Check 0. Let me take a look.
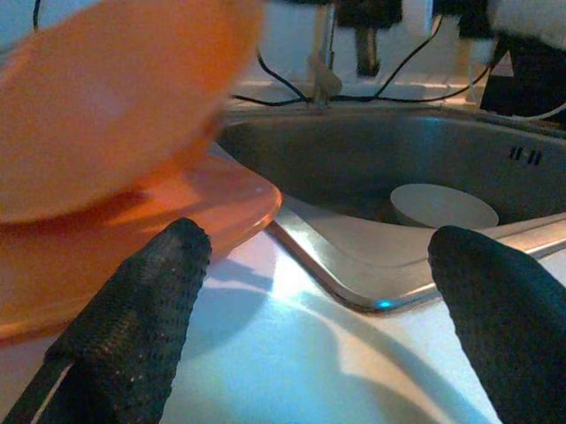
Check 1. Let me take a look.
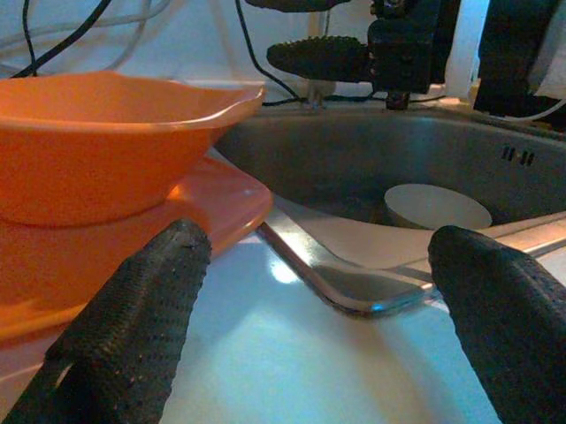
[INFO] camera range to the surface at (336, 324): 13 cm.
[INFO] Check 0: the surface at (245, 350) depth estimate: 12 cm.
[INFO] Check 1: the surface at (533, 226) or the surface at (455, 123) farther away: The surface at (455, 123).
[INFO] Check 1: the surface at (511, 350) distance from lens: 7 cm.
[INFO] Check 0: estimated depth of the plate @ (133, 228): 17 cm.
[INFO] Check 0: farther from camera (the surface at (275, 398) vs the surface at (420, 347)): The surface at (420, 347).
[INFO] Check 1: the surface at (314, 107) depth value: 59 cm.
